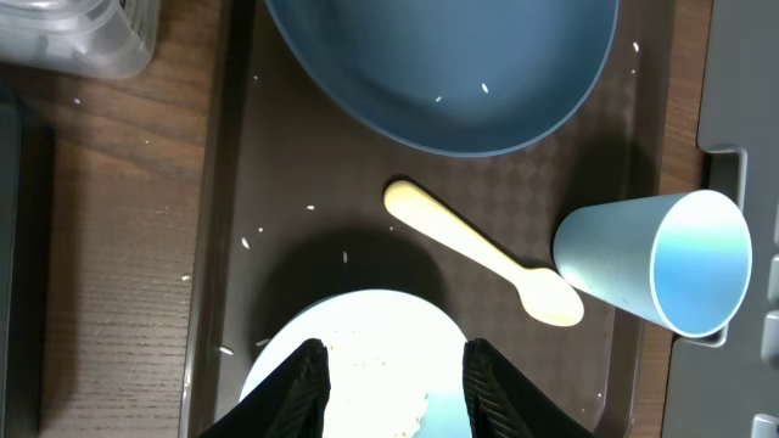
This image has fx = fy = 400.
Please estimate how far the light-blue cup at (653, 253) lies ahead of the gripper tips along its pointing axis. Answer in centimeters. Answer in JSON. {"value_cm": 9.5}
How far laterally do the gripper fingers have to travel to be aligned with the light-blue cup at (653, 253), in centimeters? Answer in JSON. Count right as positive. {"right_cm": 12.8}
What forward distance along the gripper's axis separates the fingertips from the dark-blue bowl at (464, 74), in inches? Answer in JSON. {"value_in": 7.5}
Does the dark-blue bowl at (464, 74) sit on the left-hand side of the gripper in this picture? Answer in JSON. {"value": false}
